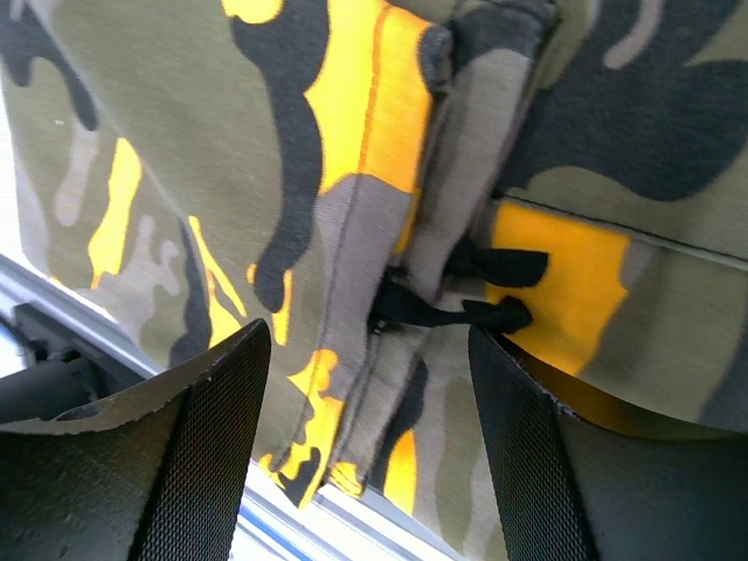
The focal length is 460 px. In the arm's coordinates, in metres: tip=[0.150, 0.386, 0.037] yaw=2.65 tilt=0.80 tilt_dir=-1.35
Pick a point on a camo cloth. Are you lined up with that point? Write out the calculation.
Camo cloth: at (231, 163)
Spot straight below the gripper: (374, 330)
Offset right in the picture ≈ -0.059 m
Offset up in the picture ≈ 0.052 m
Picture right, in the arm's axes = (cos(yaw), sin(yaw)) = (cos(2.65), sin(2.65)) = (-0.882, 0.472)
Picture up, in the arm's axes = (-sin(yaw), cos(yaw)) = (-0.472, -0.882)
Move = offset right · picture right + offset up · picture up = -0.059 · (-0.882, 0.472) + 0.052 · (-0.472, -0.882) = (0.027, -0.074) m
Goal = tip + move = (0.150, 0.386) + (0.027, -0.074) = (0.177, 0.312) m
Distance to move = √(0.027² + (-0.074)²) = 0.079 m
Lined up (within 0.02 m)? 0.079 ≥ 0.02, so no
